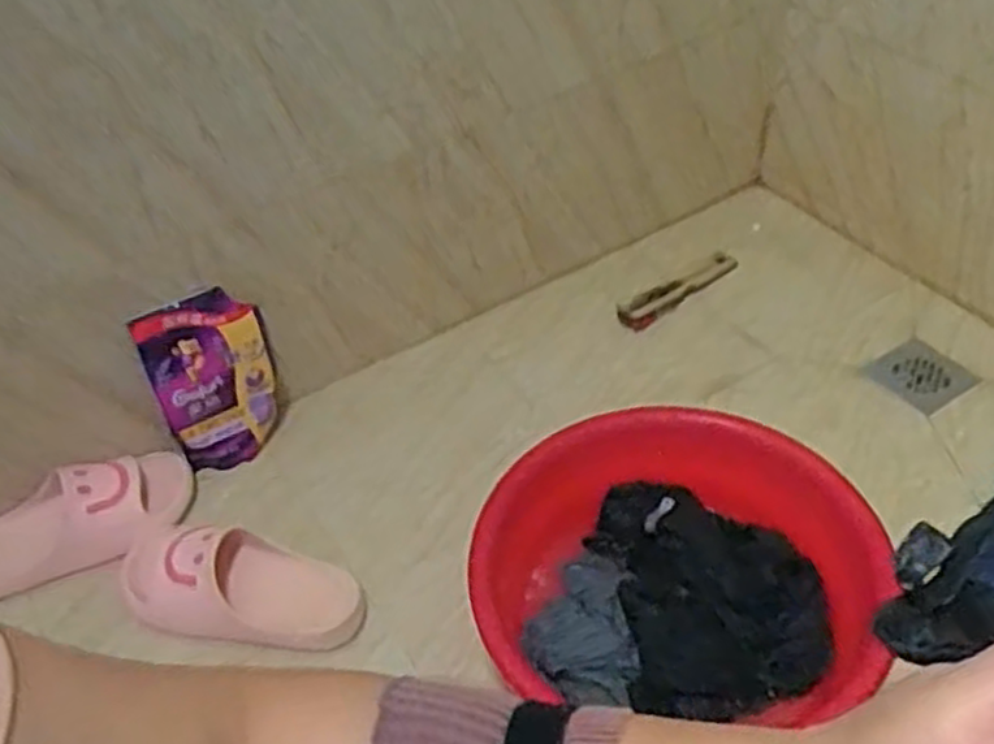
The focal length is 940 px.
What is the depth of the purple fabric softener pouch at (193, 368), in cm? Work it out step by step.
Opposite edges: (184, 299), (248, 462)
Actual size ≈ 20.1 cm
Size in the image = √((248 - 184)² + (462 - 299)²) = 175 px
Depth = focal length × actual size / size in the image = 940 × 20.1 / 175 = 108.0 cm
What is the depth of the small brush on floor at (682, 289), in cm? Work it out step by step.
Opposite edges: (620, 322), (734, 258)
Actual size ≈ 18.1 cm
Size in the image = √((734 - 620)² + (322 - 258)²) = 131 px
Depth = focal length × actual size / size in the image = 940 × 18.1 / 131 = 129.9 cm
